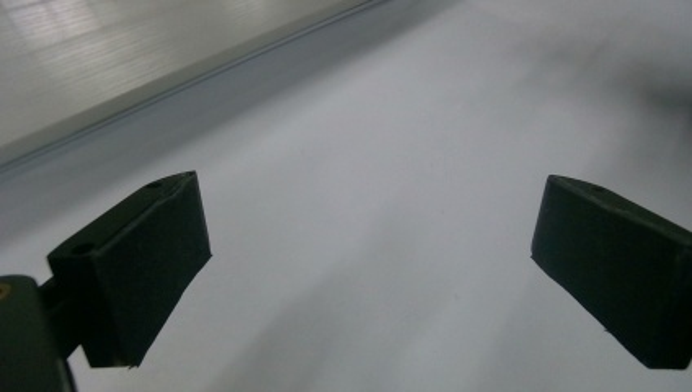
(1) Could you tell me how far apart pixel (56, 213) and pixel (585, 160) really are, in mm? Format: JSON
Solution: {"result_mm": 294}
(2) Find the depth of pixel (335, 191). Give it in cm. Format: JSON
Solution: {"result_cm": 18.8}
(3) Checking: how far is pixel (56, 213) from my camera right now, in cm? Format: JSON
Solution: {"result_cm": 16.4}
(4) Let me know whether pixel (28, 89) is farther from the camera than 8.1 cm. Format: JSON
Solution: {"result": true}
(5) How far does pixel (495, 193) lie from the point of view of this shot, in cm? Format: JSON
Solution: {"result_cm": 19.9}
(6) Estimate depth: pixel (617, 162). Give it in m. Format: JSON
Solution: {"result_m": 0.226}
